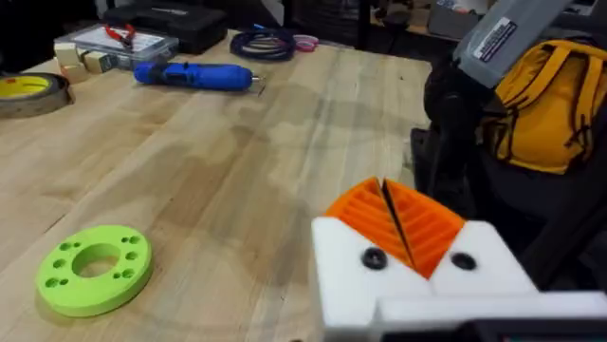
What's the depth of pixel (338, 60) in this frame? Tell me briefly.
It's roughly 83.2cm from the lens.
Under 50cm from the camera, pixel (277, 30)? Reply YES or NO.
NO.
What's the camera depth reading for pixel (390, 190)? Tell me briefly.
Depth: 17.7cm.
For this photo, is pixel (172, 147) or pixel (35, 275) closer to the camera? Tell me briefly.
Pretty sure it's pixel (35, 275).
